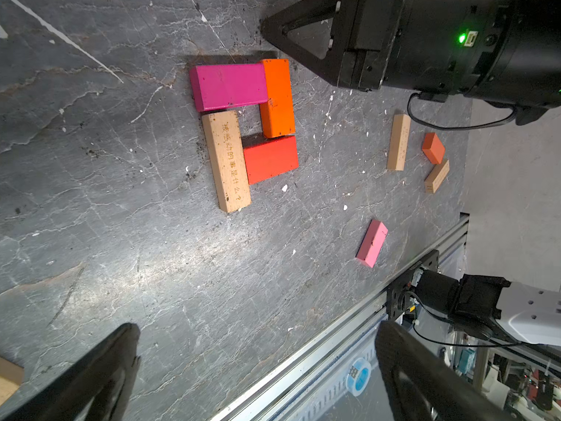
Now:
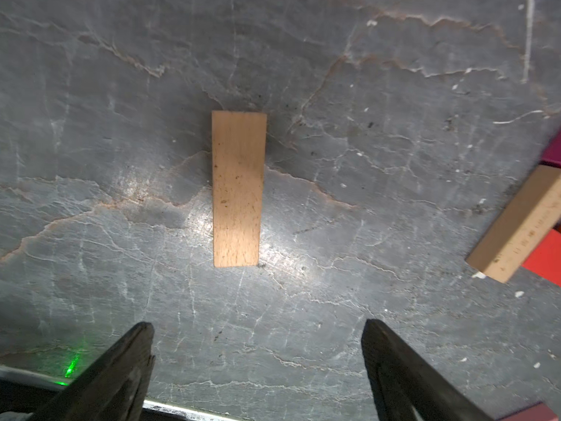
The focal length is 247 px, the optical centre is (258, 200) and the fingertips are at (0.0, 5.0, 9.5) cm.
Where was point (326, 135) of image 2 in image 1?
out of view
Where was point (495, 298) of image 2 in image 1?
[271, 205]
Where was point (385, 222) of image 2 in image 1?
[123, 248]
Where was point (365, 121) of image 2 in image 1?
[9, 213]
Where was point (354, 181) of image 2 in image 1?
[57, 251]
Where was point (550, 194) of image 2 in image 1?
[216, 134]
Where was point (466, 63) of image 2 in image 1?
[53, 108]
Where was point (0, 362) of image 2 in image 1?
out of view
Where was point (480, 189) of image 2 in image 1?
[176, 164]
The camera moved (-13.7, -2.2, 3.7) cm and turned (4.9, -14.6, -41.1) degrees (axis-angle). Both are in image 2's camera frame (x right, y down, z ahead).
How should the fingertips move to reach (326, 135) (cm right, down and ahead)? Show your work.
Same point in image 1: out of view, so can't triangulate
Depth by eye ≈ 13.3 cm
Right of the camera ≈ 3.7 cm
Down from the camera ≈ -3.3 cm
From the fingertips = (right, down, depth) - fingertips = (3.7, -3.3, 13.3) - (0.0, 5.0, 9.5) = (3.7, -8.3, 3.8) cm
Between the fingers? no
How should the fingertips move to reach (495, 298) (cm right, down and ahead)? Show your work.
Same point in image 1: (271, 205)
Lens distortion: small
With the camera's turn undone = (271, 205) rotated by (-4.9, 14.6, 41.1) degrees = (317, 255)
Disparity in x = 317 - 495 = -178 px
Pixels from centre = 317 - 258 = 59 px
Depth = (focal length * move right - pixels from centre * move ahead) / disparity = (247 * (-13.7) - 59 * 3.7) / (-178) = (-3383.9 - 218.3) / (-178) = -3602.2 / (-178) = 20.2 cm
Right of the camera ≈ 19.5 cm
Down from the camera ≈ 7.5 cm
From the fingertips = (right, down, depth) - fingertips = (19.5, 7.5, 20.2) - (0.0, 5.0, 9.5) = (19.5, 2.5, 10.7) cm
Between the fingers? no
